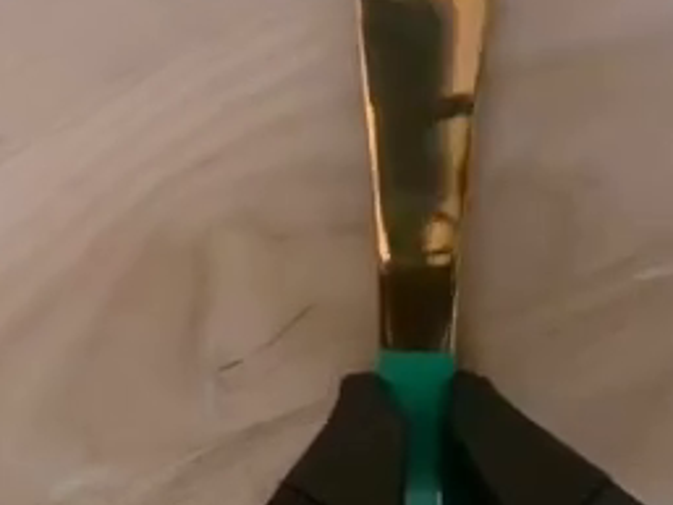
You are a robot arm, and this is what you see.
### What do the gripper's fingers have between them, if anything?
A gold utensil's teal part

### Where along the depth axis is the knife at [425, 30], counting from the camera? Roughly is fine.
Maybe 4 in.

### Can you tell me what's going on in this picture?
Two dark gripper fingers are around the teal part of a shiny gold, flat utensil, above a pale surface with soft streaks.

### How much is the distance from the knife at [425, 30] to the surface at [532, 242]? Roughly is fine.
About 1 in.

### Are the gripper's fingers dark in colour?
Yes, they look black.

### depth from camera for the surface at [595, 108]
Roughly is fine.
Depth: 4 in.

